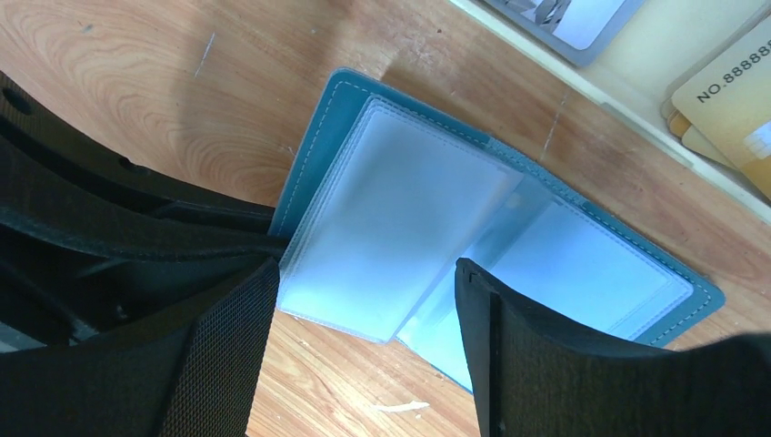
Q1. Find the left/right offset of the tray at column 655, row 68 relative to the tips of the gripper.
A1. right 91 mm

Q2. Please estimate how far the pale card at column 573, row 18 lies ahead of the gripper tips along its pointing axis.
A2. ~38 mm

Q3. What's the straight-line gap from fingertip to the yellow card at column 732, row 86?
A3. ~126 mm

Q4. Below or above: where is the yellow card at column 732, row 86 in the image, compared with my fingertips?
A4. above

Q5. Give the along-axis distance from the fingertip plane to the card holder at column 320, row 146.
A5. ~21 mm

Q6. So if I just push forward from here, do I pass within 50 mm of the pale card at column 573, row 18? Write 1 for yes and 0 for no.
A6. 0

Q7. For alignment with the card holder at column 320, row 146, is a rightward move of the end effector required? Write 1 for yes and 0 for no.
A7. 0

